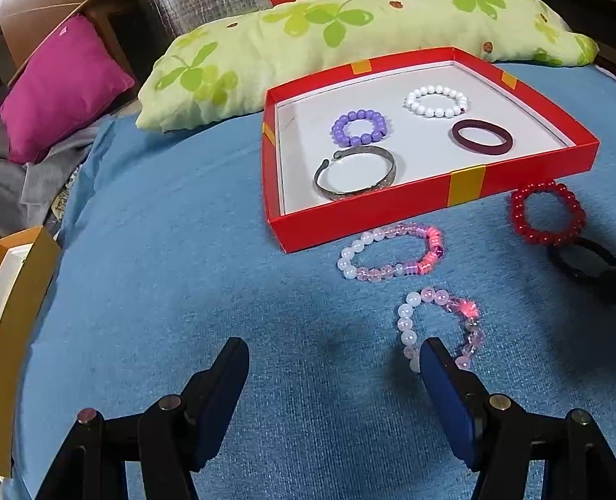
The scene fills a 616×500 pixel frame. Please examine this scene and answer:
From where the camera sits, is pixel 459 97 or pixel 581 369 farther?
pixel 459 97

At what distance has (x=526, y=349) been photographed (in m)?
0.114

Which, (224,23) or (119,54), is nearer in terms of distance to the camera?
(224,23)

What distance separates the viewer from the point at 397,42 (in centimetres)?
32.7

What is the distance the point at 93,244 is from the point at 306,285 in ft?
1.004

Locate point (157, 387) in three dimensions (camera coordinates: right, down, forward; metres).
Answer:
(-0.099, 0.087, 0.164)

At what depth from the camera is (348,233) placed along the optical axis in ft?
0.630

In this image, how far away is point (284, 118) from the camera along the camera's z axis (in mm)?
337

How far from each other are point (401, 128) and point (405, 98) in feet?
0.165

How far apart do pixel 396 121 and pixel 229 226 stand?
180mm

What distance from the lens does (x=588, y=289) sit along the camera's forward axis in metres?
0.115

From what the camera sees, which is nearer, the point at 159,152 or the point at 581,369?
the point at 581,369

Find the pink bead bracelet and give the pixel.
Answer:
(440, 325)

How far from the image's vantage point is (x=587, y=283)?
0.118 m

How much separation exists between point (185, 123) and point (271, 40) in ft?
0.564

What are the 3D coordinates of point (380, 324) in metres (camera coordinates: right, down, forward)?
(0.037, 0.039, 0.150)

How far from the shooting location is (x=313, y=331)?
0.523 feet

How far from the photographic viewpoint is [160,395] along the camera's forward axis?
16.0 cm
